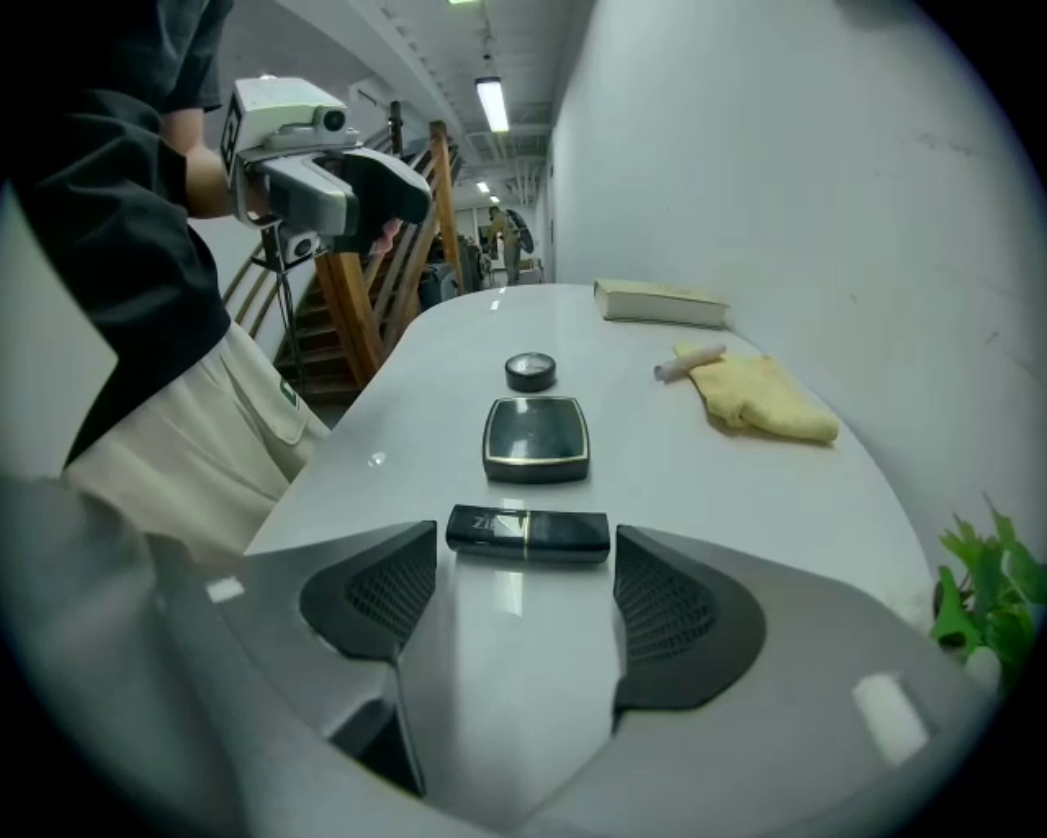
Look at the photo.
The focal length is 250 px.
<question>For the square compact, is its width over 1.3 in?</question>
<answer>yes</answer>
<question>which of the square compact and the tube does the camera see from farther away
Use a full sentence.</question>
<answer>Depth comparison of the square compact and the tube: the farther is the square compact.</answer>
